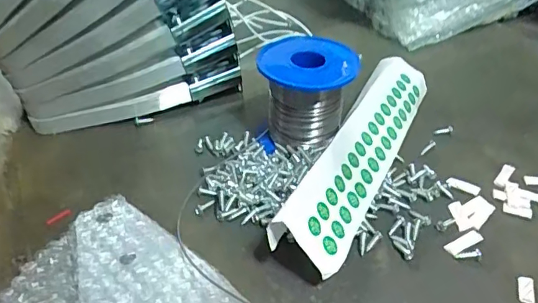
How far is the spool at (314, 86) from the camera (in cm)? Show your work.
Edges: (308, 36), (308, 148)
True size ≈ 7.6 cm
Apparent size = 148 − 36 = 112 px
Focal length ≈ 490 px
Distance from the camera = focal length × true size ÷ apparent size = 490 × 7.6 ÷ 112 = 33.2 cm
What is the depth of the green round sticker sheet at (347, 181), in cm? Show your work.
Edges: (413, 66), (302, 250)
True size ≈ 14.0 cm
Apparent size = √((413 − 302)² + (250 − 66)²) = 215 px
Distance from the camera = focal length × true size ÷ apparent size = 490 × 14.0 ÷ 215 = 31.9 cm
